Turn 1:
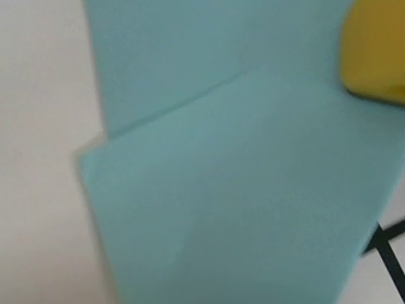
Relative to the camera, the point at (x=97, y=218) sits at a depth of 11 centimeters.
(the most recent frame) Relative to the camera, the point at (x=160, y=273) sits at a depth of 11 centimeters.
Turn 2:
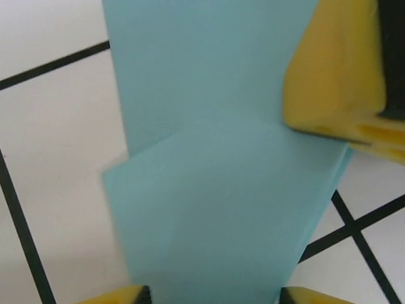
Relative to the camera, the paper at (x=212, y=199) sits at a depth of 12 centimeters.
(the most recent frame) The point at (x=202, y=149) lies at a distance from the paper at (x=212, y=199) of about 2 centimeters.
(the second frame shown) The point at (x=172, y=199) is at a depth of 12 centimeters.
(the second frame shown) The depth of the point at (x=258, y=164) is 12 centimeters.
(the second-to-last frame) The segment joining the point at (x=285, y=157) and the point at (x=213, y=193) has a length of 2 centimeters.
